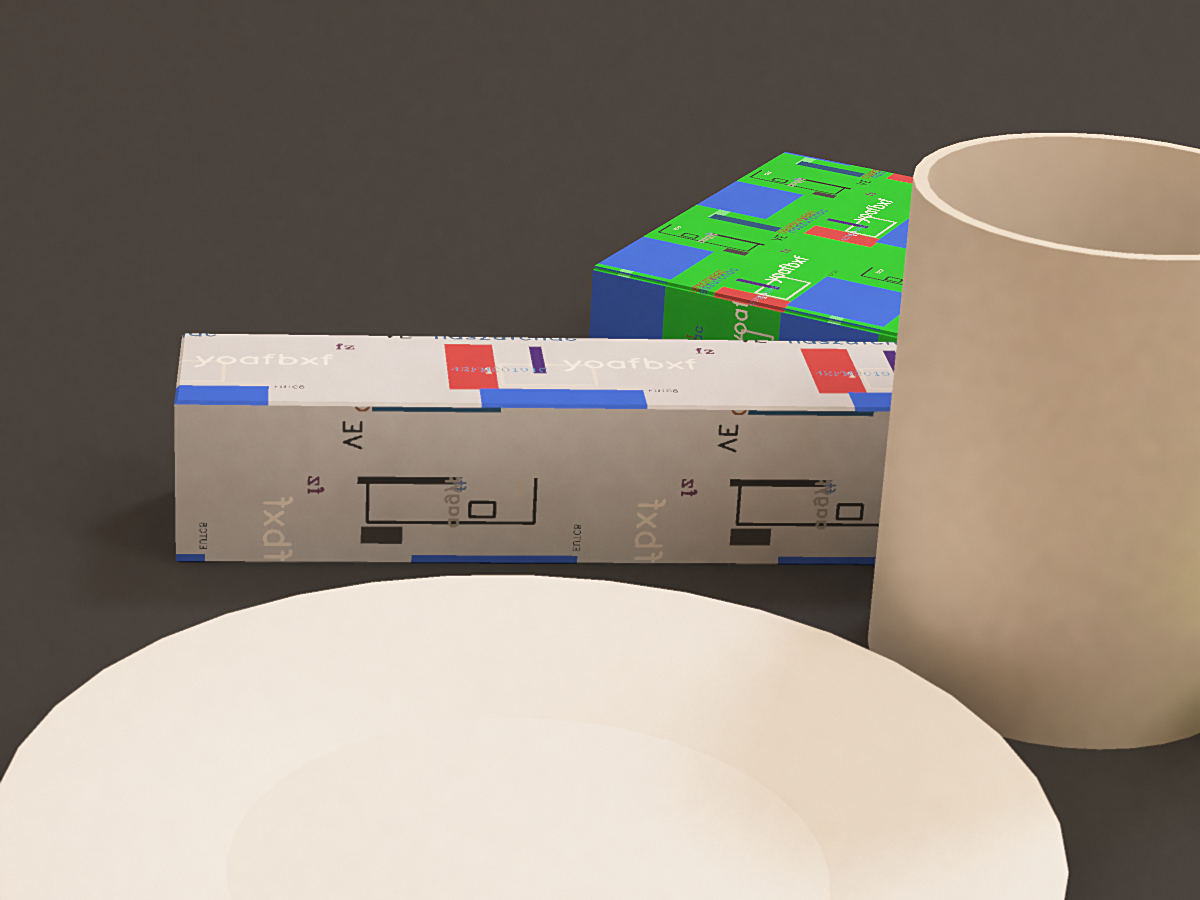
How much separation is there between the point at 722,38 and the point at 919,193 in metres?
0.549

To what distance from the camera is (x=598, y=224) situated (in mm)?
915

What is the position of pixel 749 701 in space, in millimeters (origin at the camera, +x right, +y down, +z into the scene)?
(32, 54, 600)

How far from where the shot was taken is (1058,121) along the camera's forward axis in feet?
3.446

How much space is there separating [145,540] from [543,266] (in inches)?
9.02

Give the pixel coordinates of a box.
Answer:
(529, 450)

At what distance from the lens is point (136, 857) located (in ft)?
1.741

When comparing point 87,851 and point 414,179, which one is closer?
point 87,851

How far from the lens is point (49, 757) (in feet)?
1.814

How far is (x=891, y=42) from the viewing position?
1.143 meters

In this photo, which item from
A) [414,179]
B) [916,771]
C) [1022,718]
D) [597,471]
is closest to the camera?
[916,771]

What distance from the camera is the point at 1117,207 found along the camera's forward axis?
646 millimetres

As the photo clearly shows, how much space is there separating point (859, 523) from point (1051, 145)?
0.343 ft

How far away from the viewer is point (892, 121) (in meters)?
1.040

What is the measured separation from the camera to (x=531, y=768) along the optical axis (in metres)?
0.581

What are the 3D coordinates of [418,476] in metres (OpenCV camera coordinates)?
(-0.043, 0.006, 0.667)

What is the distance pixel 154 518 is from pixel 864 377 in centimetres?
17.8

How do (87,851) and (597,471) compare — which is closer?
(87,851)
